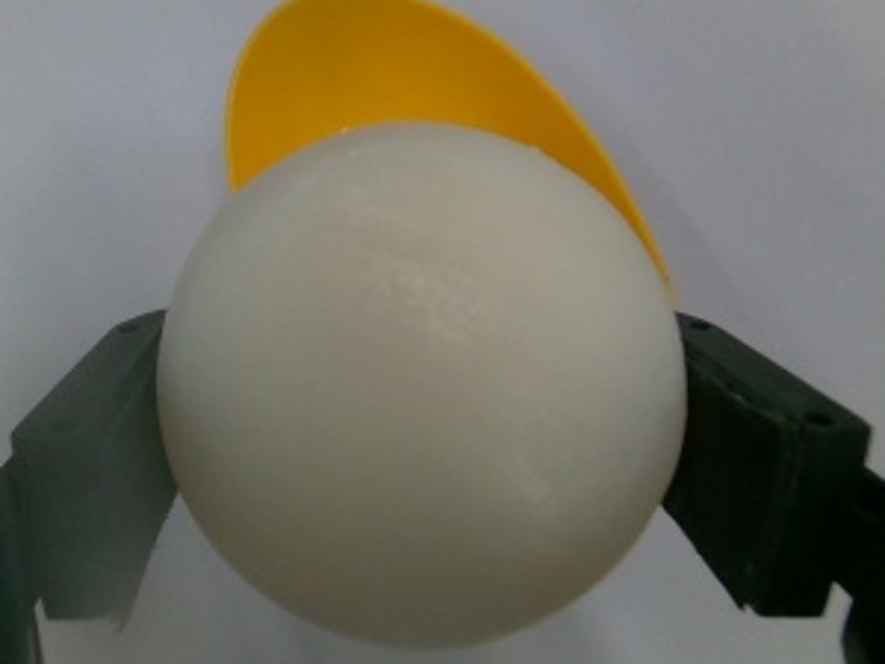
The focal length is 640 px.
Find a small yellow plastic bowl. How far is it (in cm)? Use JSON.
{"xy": [390, 78], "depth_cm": 15.6}
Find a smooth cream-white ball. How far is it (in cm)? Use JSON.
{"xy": [420, 385], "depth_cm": 6.7}
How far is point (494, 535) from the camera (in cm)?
6.7
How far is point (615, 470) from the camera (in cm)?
7.0
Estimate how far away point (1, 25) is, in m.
0.207
